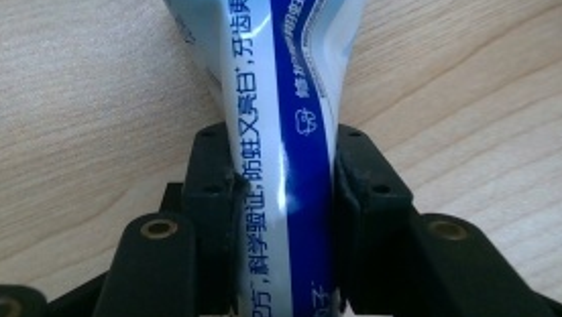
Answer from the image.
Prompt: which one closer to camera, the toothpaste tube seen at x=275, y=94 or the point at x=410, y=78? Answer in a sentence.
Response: The nearer one is the toothpaste tube seen at x=275, y=94.

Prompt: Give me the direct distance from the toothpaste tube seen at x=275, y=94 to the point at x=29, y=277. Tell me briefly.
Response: Close to 3.7 in.

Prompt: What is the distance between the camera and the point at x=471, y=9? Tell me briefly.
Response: 5.4 in from the camera.

